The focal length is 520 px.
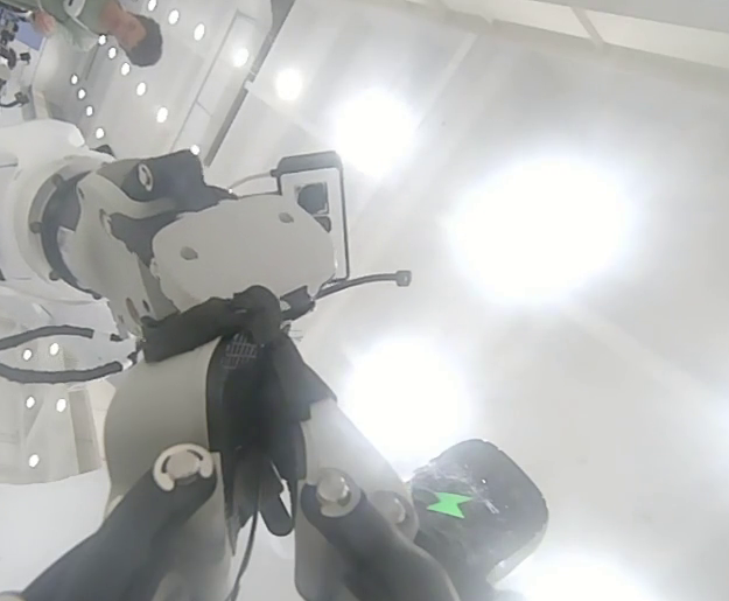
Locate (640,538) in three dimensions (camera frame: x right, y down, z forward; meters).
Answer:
(1.104, 1.006, 2.294)

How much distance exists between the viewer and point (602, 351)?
2.636m

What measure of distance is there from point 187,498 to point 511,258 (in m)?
2.897

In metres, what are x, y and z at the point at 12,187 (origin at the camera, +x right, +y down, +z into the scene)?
(-0.191, -0.060, 0.258)

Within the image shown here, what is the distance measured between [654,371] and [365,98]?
111.71 inches

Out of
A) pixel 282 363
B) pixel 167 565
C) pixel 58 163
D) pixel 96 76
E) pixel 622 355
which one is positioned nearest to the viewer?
pixel 167 565

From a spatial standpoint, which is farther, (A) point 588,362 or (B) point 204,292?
(A) point 588,362

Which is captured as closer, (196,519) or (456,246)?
(196,519)

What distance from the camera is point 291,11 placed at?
539.0 cm

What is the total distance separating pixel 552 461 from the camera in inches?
104.26

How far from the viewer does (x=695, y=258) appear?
2549mm

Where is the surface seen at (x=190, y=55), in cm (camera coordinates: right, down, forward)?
(-214.4, -286.7, 627.9)

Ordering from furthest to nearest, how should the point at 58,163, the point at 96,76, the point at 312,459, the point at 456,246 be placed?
the point at 96,76, the point at 456,246, the point at 58,163, the point at 312,459

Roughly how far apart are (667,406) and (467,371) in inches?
37.09

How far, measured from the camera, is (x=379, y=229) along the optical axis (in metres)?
3.734

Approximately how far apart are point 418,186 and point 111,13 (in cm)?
200.2

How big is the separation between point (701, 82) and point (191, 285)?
3.155 metres

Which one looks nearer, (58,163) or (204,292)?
(204,292)

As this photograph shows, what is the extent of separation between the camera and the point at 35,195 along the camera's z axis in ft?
0.829

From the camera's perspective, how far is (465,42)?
3.750m

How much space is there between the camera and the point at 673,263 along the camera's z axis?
259.3 cm

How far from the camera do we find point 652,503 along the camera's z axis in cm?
232.6

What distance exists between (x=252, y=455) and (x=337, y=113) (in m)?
4.609
